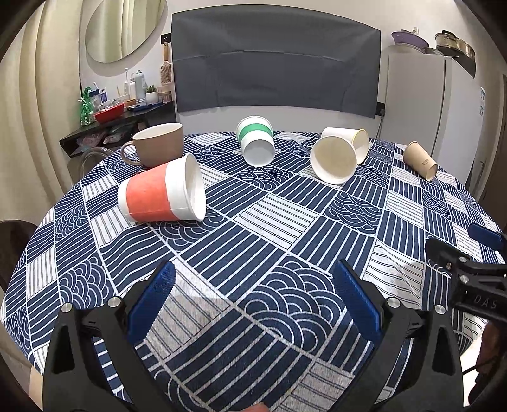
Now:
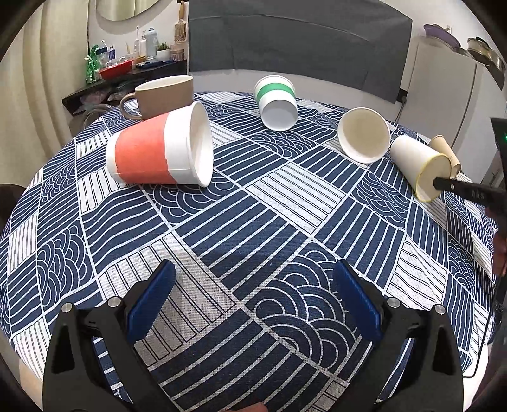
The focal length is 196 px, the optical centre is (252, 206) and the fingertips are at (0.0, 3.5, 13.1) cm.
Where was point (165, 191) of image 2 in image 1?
[169, 226]
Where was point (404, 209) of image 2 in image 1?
[375, 218]
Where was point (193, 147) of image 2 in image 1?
[188, 190]
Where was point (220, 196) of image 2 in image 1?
[213, 227]
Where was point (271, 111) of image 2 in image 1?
[251, 150]
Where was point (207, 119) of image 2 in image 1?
[197, 164]
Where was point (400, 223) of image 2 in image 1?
[370, 231]
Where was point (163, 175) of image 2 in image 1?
[167, 214]
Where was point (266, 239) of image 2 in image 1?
[251, 256]
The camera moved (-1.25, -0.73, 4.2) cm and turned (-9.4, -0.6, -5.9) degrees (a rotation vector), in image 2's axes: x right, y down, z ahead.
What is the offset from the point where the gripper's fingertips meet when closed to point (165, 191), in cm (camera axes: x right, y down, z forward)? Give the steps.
Match in image 1: (169, 226)
Lens distortion: small
Corrected for the turn = (169, 226) rotated by (9.4, 0.6, 5.9) degrees = (171, 185)
Disparity in x = 171 - 165 = 6 px, too small to triangulate
Estimated depth ≈ 16.9 cm
Right of the camera ≈ -8.1 cm
Down from the camera ≈ -1.4 cm
Offset = (right, down, depth) - fingertips = (-8.1, -1.4, 16.9) - (0.0, 3.5, 13.1) = (-8.1, -4.9, 3.8) cm
Between the fingers? no
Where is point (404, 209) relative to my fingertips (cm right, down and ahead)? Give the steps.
Match in image 1: (375, 218)
Lens distortion: too large to triangulate
Estimated depth ≈ 17.7 cm
Right of the camera ≈ 17.6 cm
Down from the camera ≈ 0.4 cm
Offset = (right, down, depth) - fingertips = (17.6, 0.4, 17.7) - (0.0, 3.5, 13.1) = (17.6, -3.1, 4.6) cm
Between the fingers? no
